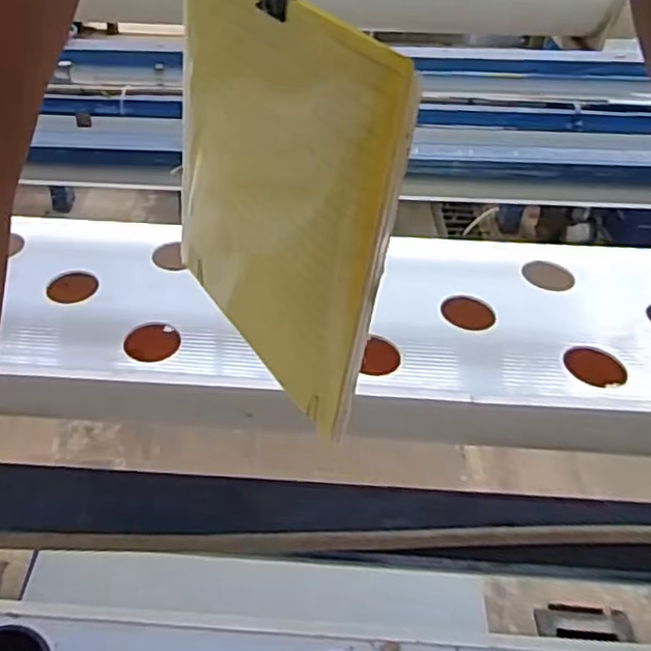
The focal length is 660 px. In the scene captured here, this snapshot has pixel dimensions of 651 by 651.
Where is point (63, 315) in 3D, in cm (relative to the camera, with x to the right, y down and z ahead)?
(-33.1, -1.3, 81.7)

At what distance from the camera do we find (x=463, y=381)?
77.2cm

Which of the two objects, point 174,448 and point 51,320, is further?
point 174,448

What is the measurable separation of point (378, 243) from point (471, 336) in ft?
1.695

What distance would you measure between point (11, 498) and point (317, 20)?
0.893 ft

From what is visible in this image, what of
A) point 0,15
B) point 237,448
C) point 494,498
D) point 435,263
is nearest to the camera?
point 0,15

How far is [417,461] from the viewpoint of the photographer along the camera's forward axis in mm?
1952

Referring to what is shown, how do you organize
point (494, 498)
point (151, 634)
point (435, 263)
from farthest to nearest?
point (435, 263), point (151, 634), point (494, 498)

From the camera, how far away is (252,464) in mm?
1909

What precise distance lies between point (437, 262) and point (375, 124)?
0.614 m

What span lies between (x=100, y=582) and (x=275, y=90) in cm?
56.9

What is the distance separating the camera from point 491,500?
0.334 metres

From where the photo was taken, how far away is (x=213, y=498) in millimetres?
333

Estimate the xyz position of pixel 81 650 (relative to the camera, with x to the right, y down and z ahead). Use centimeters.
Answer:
(-19.5, 25.2, 55.7)

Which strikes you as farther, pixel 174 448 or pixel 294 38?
pixel 174 448

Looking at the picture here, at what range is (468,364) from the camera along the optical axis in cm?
79.7

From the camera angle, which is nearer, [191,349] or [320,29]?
[320,29]

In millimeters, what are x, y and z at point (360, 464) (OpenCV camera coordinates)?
(86, 365, 1920)

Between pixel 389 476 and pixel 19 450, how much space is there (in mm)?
1019

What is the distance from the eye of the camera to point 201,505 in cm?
33.2

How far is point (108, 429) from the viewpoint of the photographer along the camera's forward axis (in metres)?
1.946

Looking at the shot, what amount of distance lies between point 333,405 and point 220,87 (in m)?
0.210

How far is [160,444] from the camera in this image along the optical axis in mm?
1932
